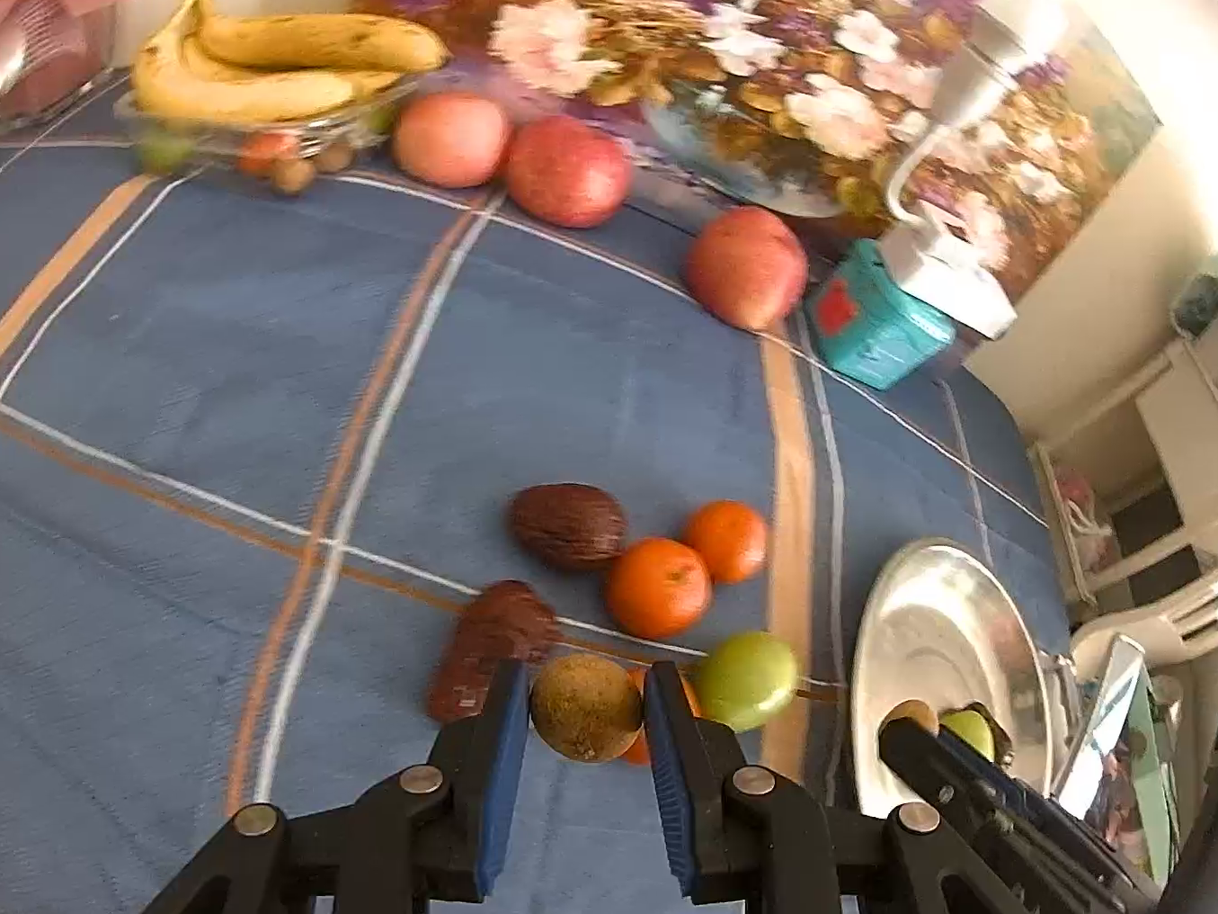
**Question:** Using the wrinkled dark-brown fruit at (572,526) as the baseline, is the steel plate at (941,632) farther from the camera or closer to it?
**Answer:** farther

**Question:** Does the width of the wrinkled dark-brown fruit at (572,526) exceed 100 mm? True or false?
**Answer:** false

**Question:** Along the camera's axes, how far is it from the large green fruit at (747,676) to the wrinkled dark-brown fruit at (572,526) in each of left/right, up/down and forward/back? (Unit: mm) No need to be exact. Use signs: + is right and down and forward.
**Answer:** [-64, -54, 7]

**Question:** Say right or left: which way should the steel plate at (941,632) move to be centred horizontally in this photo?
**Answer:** left

